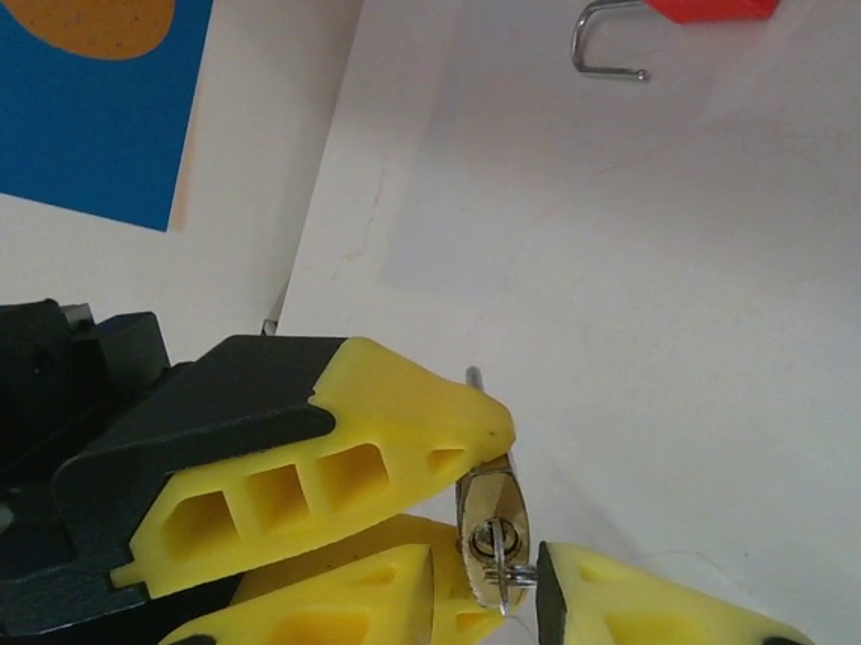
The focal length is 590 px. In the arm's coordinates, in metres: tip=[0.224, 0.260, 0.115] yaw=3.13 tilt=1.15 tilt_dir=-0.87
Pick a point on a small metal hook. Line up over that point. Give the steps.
Small metal hook: at (578, 44)
Spot straight below the gripper: (827, 563)
Gap right in the image ≈ -0.075 m
Gap up in the image ≈ 0.226 m
Image right, in the arm's axes = (cos(yaw), sin(yaw)) = (cos(3.13), sin(3.13)) = (-1.000, 0.012)
Image up, in the arm's axes = (-sin(yaw), cos(yaw)) = (-0.012, -1.000)
Move = gap right × image right + gap up × image up = -0.075 × (-1.000, 0.012) + 0.226 × (-0.012, -1.000) = (0.072, -0.227) m
Target = tip + move = (0.224, 0.260) + (0.072, -0.227) = (0.296, 0.033) m
Length of the move = √(0.072² + (-0.227)²) = 0.238 m
Already lined up (within 0.02 m)? 0.238 ≥ 0.02, so no
